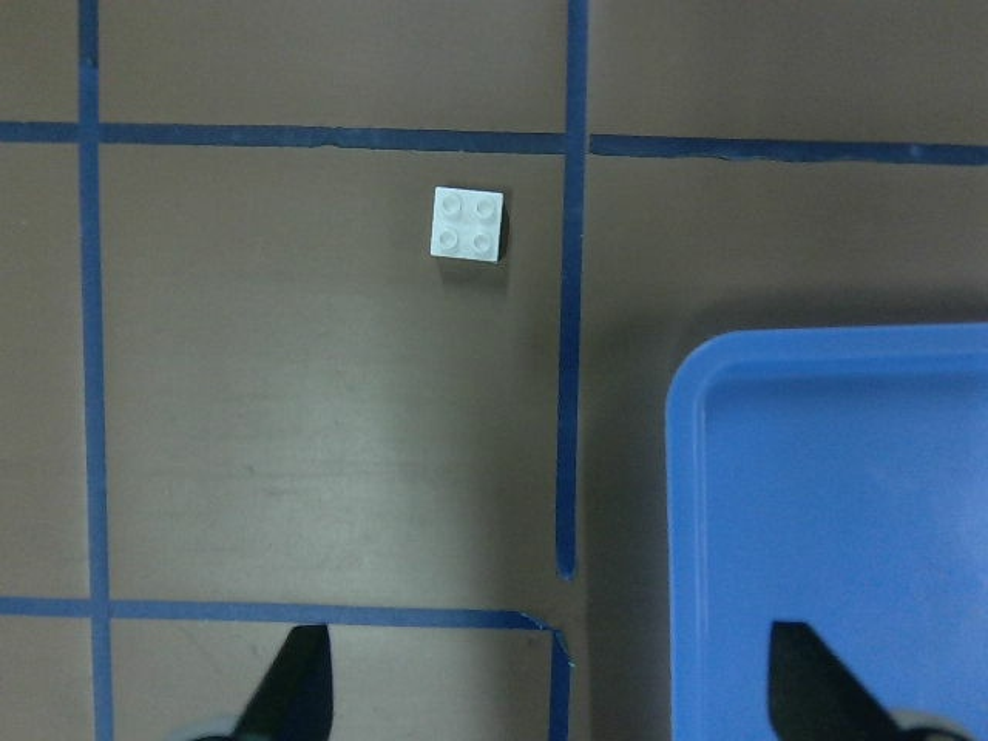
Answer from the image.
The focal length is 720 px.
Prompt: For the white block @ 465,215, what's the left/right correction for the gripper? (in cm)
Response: 2.9 cm left

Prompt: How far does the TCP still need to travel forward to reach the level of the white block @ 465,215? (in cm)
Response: Roughly 19.3 cm

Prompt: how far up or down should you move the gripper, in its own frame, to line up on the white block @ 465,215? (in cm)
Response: 11.1 cm up

